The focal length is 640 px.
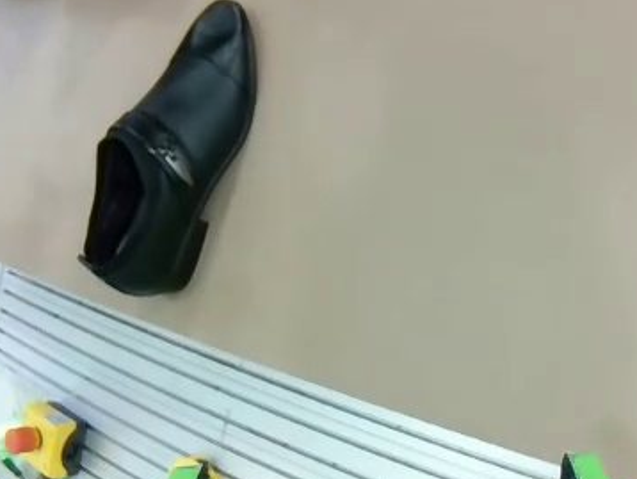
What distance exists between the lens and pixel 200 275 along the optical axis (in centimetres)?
57.0

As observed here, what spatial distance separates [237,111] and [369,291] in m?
0.195

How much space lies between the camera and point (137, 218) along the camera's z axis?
19.99 inches

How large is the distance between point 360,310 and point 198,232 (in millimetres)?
164

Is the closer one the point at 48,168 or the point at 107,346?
the point at 48,168

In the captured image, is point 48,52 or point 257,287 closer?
point 257,287

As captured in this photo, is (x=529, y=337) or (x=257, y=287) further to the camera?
(x=257, y=287)

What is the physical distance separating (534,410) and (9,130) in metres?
0.681

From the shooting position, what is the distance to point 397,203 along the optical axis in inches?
19.28

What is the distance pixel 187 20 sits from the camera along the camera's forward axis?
62.4cm

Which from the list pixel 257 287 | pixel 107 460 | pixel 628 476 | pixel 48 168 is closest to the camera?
pixel 628 476

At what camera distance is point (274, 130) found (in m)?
0.553

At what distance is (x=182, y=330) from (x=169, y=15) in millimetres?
322

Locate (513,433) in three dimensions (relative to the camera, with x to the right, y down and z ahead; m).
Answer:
(0.135, 0.135, 0.425)

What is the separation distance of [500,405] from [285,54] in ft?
1.135

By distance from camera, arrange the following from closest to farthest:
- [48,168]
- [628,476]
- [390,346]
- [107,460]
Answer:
1. [628,476]
2. [390,346]
3. [48,168]
4. [107,460]

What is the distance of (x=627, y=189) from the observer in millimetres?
410

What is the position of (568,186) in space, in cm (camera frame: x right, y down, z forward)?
(17.4, -3.9, 43.1)

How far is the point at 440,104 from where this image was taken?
484 mm

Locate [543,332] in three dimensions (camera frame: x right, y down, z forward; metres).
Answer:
(0.155, 0.063, 0.425)

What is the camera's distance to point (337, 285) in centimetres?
50.4

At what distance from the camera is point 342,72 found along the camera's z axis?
530 mm

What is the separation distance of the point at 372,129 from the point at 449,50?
87 millimetres
